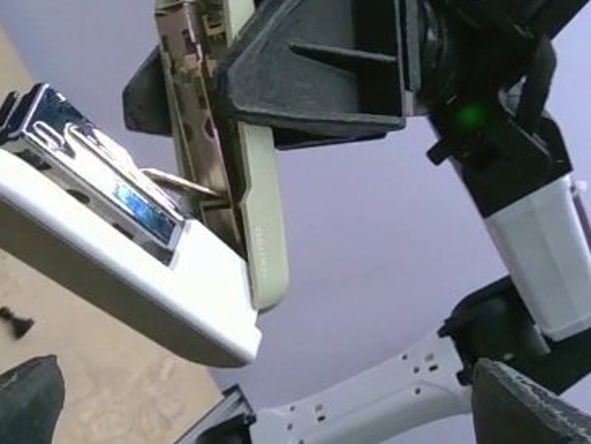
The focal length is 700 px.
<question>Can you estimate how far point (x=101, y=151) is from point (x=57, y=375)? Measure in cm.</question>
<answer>5.5cm</answer>
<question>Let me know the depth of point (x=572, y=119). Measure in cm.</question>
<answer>84.4cm</answer>
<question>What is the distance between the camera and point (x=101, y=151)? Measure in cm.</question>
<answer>16.8cm</answer>
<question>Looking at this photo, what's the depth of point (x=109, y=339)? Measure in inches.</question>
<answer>30.6in</answer>
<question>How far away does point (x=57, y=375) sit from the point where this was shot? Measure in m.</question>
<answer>0.144m</answer>
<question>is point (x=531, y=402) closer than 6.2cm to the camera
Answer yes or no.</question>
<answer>no</answer>
